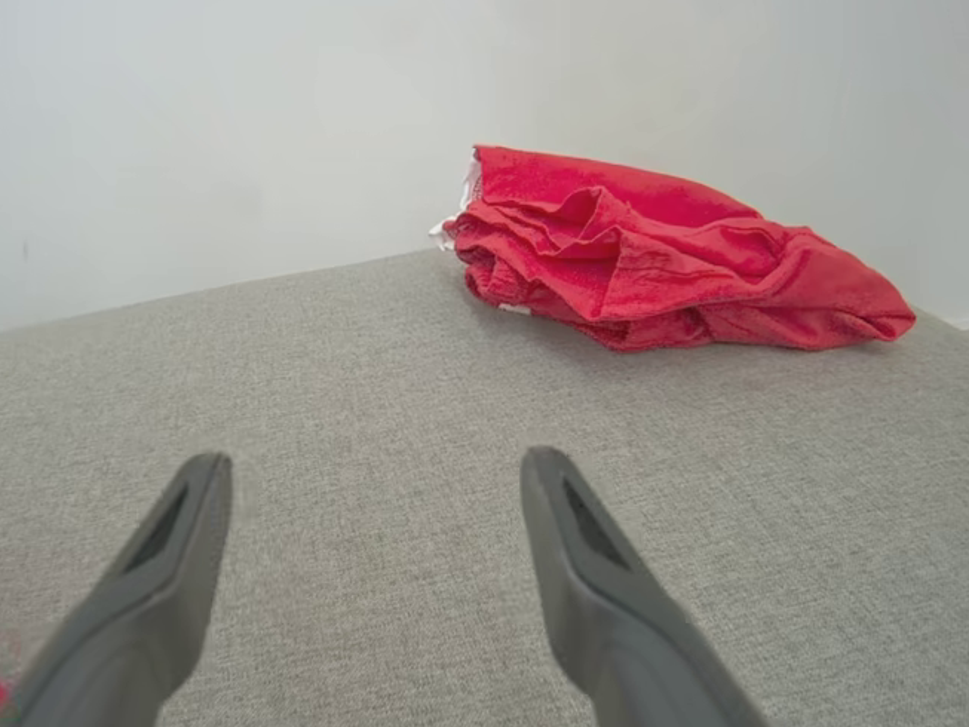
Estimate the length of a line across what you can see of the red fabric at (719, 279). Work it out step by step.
True size ≈ 20.8 cm
Opposite edges: (451, 220), (913, 323)
Size in pixels = √((913 − 451)² + (323 − 220)²) = 473 px
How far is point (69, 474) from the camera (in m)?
0.273
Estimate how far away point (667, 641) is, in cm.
7.5
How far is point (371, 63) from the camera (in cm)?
54.4
